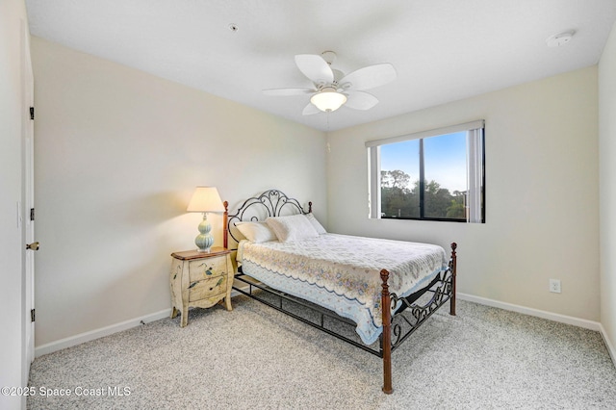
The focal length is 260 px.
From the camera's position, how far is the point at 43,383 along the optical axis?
179cm

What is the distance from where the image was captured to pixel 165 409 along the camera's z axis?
1.57 m

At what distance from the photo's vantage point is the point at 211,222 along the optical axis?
3223 mm

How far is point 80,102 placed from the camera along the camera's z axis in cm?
230

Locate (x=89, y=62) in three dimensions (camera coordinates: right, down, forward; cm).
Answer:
(-196, -128, 235)

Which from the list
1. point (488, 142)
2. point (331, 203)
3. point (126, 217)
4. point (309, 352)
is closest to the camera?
point (309, 352)

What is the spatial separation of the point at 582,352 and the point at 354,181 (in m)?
3.12

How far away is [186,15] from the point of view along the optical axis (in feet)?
6.10

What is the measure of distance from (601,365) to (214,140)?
13.4 ft

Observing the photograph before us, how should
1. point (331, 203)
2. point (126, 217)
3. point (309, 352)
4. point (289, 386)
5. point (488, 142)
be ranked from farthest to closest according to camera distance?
point (331, 203), point (488, 142), point (126, 217), point (309, 352), point (289, 386)

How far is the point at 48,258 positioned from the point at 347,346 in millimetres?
2579

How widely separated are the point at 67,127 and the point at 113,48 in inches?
30.7

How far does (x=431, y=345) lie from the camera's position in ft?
7.38

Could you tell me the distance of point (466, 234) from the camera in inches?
128

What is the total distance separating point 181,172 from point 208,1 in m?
1.73

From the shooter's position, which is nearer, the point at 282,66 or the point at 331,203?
the point at 282,66

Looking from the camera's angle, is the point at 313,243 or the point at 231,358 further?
the point at 313,243

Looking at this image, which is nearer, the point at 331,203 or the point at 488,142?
the point at 488,142

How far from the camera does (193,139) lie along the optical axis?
9.95ft

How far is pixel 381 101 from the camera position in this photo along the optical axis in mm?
3322

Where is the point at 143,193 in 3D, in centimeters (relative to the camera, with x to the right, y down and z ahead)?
(-166, -11, 266)

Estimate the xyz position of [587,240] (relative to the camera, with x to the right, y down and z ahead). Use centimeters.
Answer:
(269, 34, 253)

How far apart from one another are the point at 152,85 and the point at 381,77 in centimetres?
230
